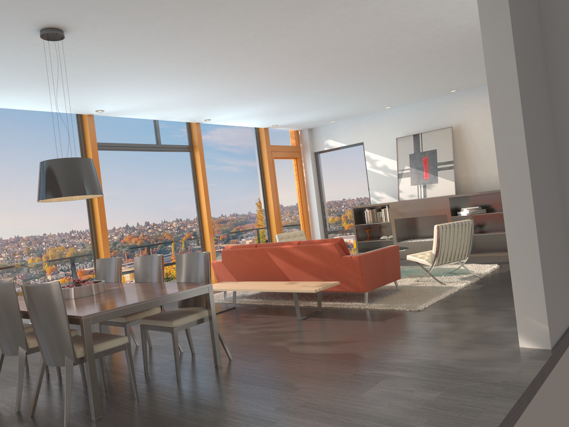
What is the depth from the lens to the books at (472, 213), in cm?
915.7
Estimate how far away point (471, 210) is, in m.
9.148
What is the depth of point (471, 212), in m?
9.139
